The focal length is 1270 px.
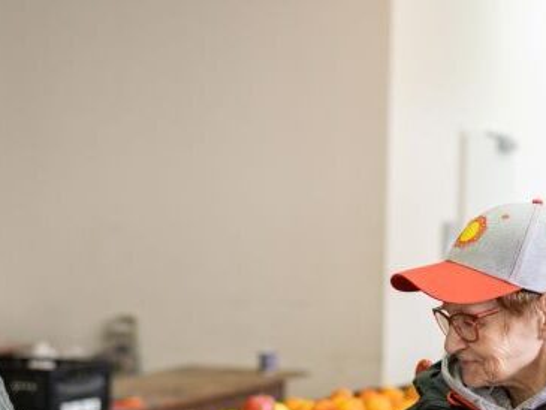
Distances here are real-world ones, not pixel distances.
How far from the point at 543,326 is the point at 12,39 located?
6375 millimetres

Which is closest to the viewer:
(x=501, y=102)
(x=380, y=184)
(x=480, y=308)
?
(x=480, y=308)

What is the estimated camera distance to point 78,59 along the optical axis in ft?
25.0

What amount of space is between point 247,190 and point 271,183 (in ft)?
0.50

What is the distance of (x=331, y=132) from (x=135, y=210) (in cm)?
130

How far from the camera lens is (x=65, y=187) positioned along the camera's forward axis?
770 centimetres

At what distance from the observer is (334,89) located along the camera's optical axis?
6.99m

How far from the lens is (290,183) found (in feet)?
23.2

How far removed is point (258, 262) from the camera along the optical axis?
7176mm

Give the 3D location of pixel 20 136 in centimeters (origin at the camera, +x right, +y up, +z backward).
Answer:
(-157, 43, -784)

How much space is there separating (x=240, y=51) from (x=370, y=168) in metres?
1.01

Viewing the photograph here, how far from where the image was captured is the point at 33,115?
7.80 metres

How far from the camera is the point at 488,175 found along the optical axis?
27.3 feet

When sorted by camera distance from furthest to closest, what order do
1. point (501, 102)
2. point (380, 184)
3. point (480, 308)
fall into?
1. point (501, 102)
2. point (380, 184)
3. point (480, 308)

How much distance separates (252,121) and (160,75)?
655 millimetres

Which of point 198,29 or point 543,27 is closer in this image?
point 198,29

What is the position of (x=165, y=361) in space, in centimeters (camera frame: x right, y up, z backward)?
(-63, -92, -743)

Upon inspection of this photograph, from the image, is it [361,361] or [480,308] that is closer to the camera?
[480,308]

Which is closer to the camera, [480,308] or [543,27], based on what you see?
[480,308]

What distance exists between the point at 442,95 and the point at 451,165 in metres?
0.43

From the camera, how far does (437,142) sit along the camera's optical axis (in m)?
7.53

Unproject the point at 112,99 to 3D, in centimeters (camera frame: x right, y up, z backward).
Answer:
(-95, 63, -754)

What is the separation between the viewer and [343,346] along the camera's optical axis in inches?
274
